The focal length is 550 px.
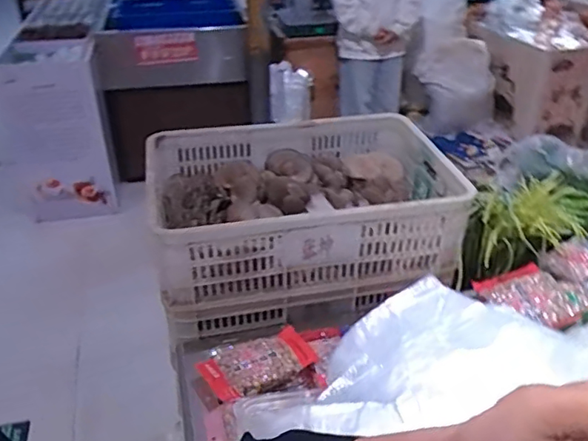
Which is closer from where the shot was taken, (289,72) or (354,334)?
(354,334)

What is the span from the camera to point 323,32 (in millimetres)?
2666

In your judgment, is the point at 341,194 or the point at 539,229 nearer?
the point at 539,229

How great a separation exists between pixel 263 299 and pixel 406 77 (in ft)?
6.827

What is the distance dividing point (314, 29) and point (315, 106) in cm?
37.0

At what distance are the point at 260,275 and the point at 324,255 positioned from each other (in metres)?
0.122

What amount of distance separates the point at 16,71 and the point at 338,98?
1.442 metres

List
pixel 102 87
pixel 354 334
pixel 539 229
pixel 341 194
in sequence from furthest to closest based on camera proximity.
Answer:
1. pixel 102 87
2. pixel 341 194
3. pixel 539 229
4. pixel 354 334

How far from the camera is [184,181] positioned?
1.182 meters

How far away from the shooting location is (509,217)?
42.68 inches

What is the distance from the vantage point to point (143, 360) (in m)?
2.102

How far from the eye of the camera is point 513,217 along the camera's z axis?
3.386ft

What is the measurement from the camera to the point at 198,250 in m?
0.928

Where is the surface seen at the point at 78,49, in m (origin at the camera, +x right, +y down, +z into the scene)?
(-0.920, -0.727, 2.350)

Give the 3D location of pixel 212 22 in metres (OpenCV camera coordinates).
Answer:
(-0.342, -0.836, 2.329)

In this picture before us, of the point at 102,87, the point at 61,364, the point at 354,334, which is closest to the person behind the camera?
the point at 354,334

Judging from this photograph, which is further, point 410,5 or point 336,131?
point 410,5

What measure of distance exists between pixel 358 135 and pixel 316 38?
1.585 m

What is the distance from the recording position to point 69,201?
2.483 metres

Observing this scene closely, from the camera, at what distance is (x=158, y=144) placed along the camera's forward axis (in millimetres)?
1185

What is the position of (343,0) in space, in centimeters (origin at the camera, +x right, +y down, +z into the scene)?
(22.8, -100.6, 251.9)

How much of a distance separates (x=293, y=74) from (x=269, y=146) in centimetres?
150.0

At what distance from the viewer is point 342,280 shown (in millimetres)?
1033
